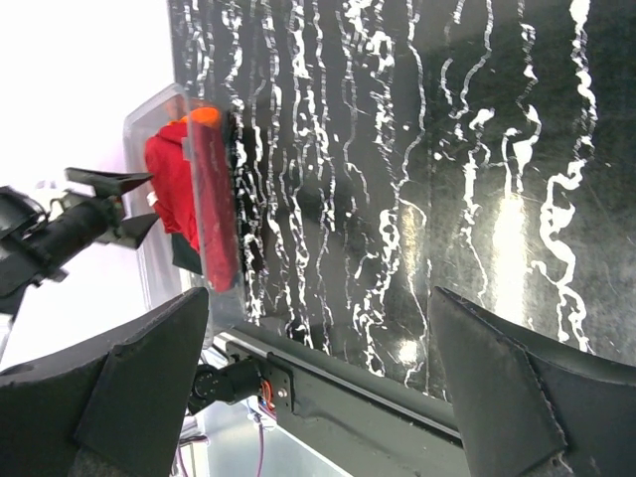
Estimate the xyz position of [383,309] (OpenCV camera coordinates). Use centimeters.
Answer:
(7.2, 7.8, 45.8)

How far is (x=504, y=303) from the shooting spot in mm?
351

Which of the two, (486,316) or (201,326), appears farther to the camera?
(201,326)

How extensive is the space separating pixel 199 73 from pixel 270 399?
0.596 meters

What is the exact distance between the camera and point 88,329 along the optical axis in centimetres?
78.4

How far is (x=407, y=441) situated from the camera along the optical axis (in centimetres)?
45.2

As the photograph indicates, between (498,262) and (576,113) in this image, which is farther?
(498,262)

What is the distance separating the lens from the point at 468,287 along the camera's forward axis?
0.374 metres

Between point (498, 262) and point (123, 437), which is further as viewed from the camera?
point (498, 262)

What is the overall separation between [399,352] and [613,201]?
0.259 metres

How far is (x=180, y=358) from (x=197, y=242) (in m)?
0.591

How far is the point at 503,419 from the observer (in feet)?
0.296

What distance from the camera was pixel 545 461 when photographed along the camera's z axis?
74 millimetres

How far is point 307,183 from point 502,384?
1.494ft

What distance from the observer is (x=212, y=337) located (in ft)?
2.344

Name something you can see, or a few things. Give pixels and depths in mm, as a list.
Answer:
- bin (149,109): 685 mm

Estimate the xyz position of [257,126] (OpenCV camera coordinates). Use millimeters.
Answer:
(-98, -178, 596)

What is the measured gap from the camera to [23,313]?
70.7 cm
